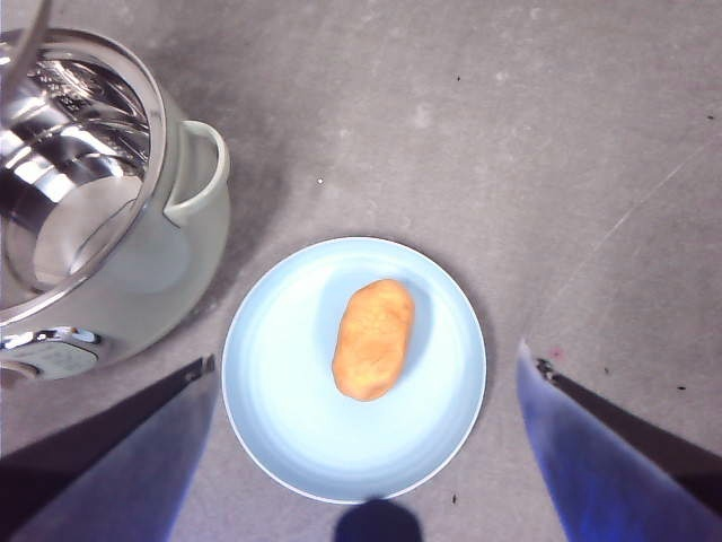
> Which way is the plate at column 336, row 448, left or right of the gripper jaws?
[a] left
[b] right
a
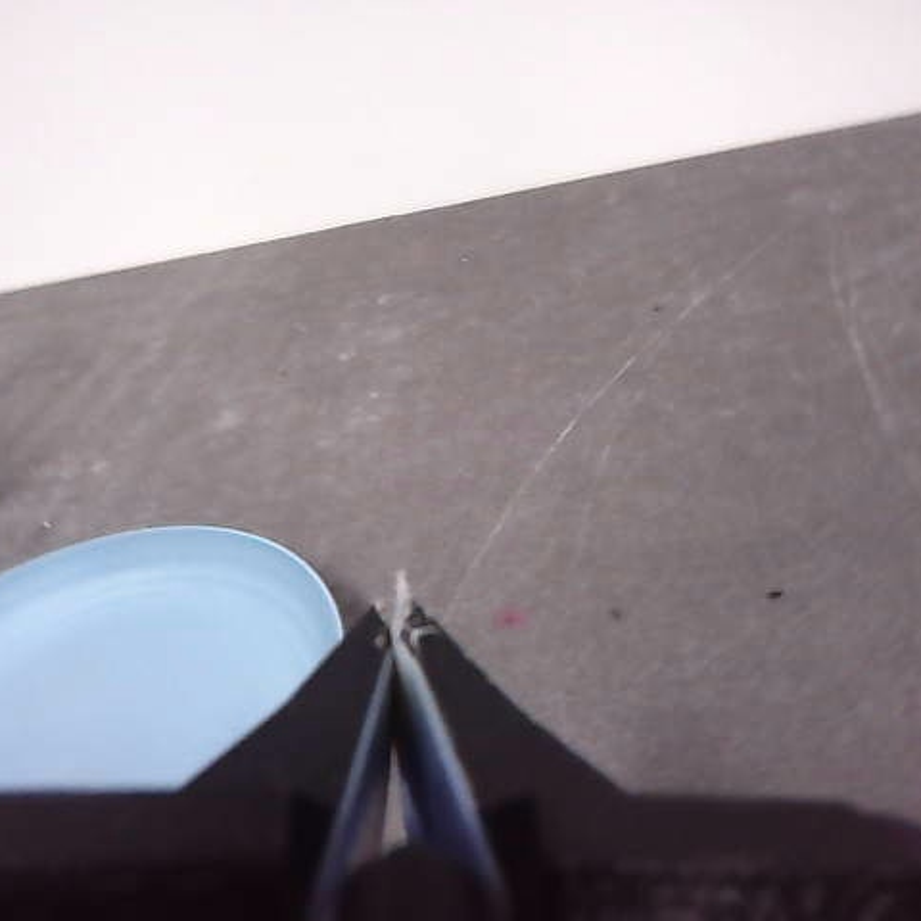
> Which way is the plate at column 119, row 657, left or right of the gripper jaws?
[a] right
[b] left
b
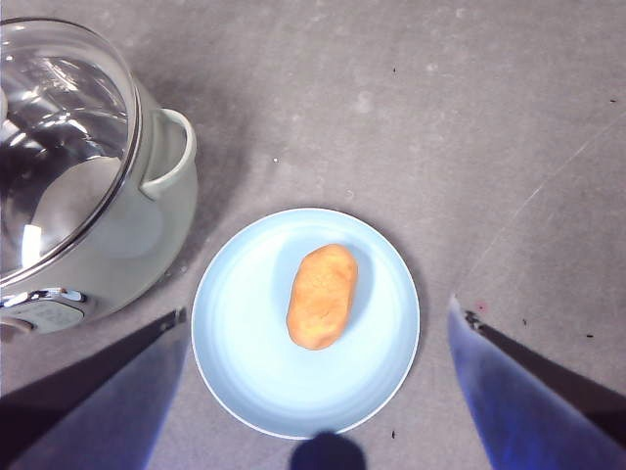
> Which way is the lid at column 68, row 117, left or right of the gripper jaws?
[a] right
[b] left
b
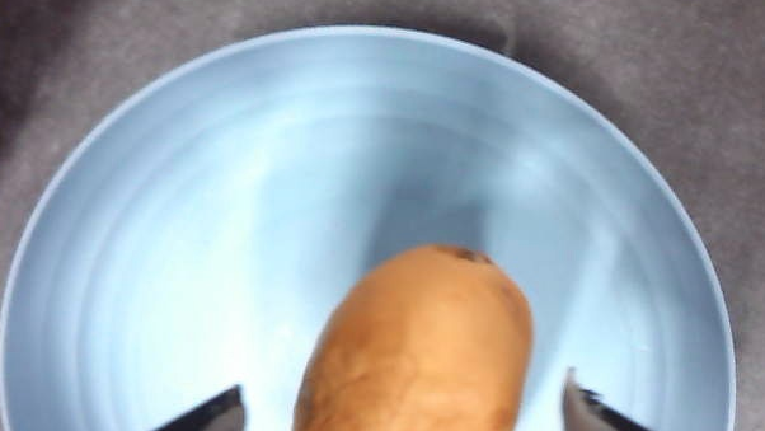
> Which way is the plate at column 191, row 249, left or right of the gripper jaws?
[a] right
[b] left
b
